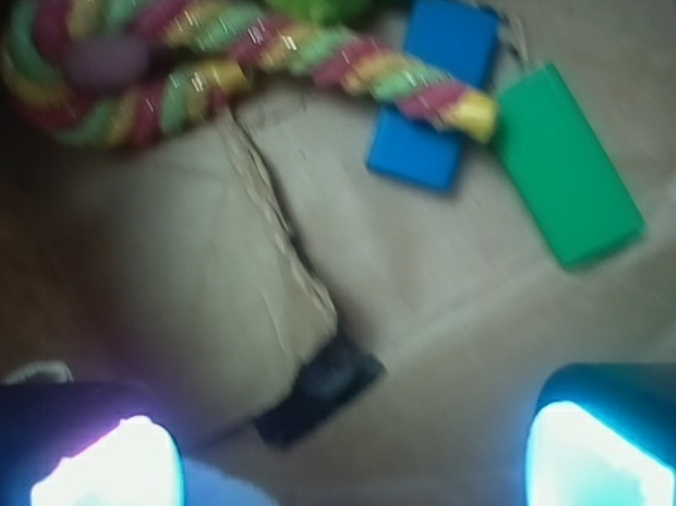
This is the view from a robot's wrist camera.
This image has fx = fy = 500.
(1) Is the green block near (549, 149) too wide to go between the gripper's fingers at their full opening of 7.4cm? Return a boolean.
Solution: False
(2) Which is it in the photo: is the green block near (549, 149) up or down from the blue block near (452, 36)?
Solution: down
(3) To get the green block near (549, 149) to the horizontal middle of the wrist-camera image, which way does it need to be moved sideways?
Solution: left
